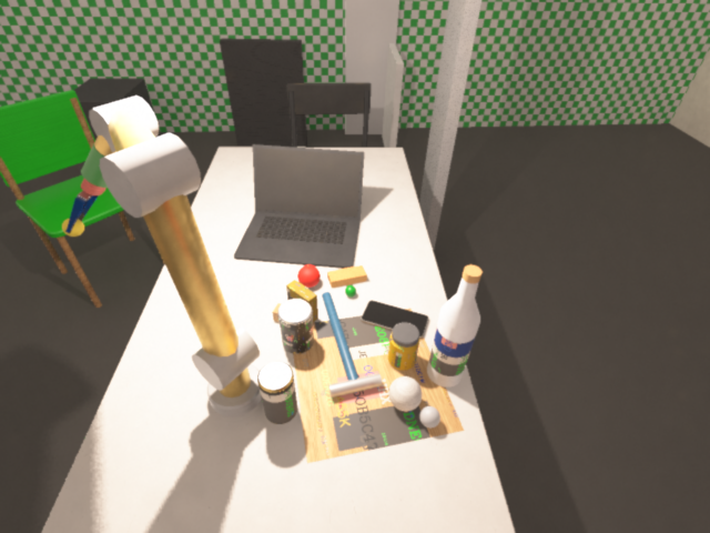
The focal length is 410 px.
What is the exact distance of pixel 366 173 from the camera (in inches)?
62.09

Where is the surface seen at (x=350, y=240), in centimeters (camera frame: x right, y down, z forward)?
(-1.5, -7.9, 124.3)

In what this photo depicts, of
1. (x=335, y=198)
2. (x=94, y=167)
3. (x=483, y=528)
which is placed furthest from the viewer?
(x=335, y=198)

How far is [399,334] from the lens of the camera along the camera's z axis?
865 mm

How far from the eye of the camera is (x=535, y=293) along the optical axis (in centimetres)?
217.7

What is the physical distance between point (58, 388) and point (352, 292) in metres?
1.436

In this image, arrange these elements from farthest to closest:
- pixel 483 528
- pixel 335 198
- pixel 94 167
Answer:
pixel 335 198 → pixel 94 167 → pixel 483 528

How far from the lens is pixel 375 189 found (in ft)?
4.897

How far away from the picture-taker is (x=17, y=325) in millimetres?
1935

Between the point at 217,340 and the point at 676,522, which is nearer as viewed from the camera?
the point at 217,340

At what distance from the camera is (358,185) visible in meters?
1.284

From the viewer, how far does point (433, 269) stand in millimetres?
1171

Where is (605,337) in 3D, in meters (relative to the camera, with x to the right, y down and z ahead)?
(1.192, 0.336, 1.966)

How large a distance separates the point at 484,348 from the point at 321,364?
47.16 inches

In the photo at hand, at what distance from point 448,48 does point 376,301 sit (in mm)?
1224

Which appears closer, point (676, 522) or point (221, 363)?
point (221, 363)

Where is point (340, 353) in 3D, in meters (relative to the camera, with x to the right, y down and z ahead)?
(-0.034, 0.195, 0.924)

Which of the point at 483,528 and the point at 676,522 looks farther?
the point at 676,522

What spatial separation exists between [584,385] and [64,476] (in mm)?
2028

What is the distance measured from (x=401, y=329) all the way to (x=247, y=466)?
0.394 metres

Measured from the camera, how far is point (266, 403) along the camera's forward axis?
0.767m

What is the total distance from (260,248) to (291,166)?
0.919 feet

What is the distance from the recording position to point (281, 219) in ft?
4.317
